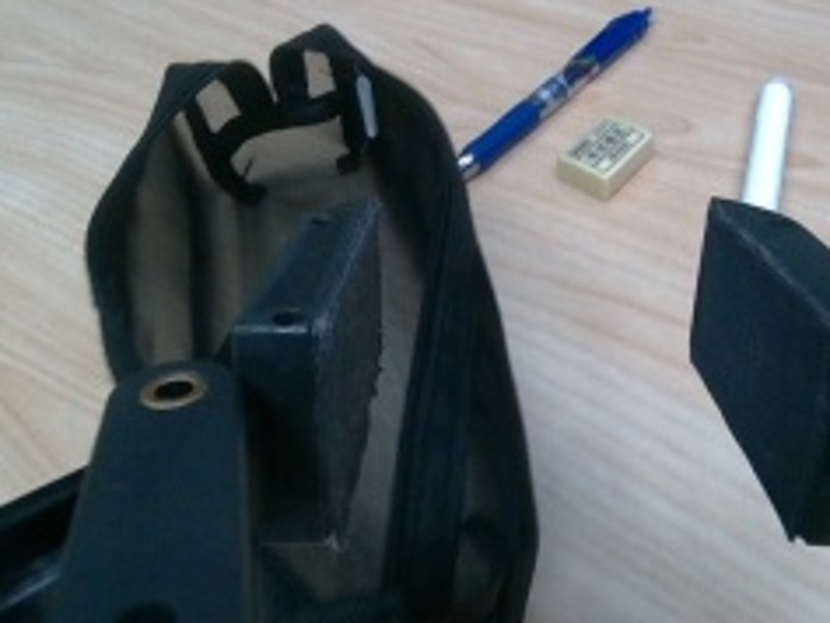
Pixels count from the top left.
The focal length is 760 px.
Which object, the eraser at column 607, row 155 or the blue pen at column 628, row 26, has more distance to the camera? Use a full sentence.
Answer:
Checking the eraser at column 607, row 155 against the blue pen at column 628, row 26, the farther from the camera turns out to be the blue pen.
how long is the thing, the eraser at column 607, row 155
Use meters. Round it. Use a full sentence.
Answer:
End to end, the eraser at column 607, row 155 spans about 0.03 meters.
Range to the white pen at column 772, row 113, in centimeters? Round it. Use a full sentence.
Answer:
The distance from the camera to the white pen at column 772, row 113 is 30 centimeters.
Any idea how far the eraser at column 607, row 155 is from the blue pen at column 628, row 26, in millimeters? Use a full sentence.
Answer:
A straight line from the eraser at column 607, row 155 to the blue pen at column 628, row 26 would be 96 millimeters long.
